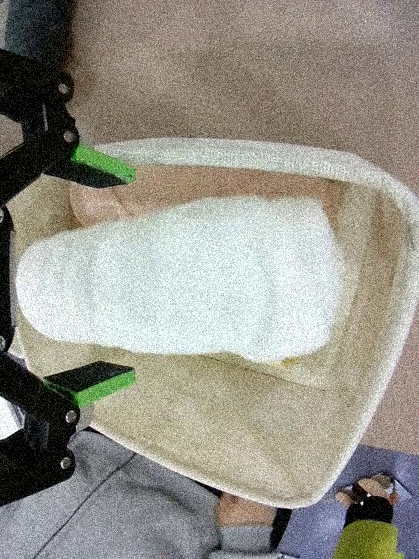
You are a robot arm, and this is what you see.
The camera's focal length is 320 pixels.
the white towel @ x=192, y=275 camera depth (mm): 145
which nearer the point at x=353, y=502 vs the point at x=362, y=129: point at x=362, y=129
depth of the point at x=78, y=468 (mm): 417
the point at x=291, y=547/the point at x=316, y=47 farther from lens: point at x=291, y=547
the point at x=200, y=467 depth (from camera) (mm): 213
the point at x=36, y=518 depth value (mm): 326
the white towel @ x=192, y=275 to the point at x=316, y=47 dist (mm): 208
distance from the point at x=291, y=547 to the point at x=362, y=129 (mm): 2561
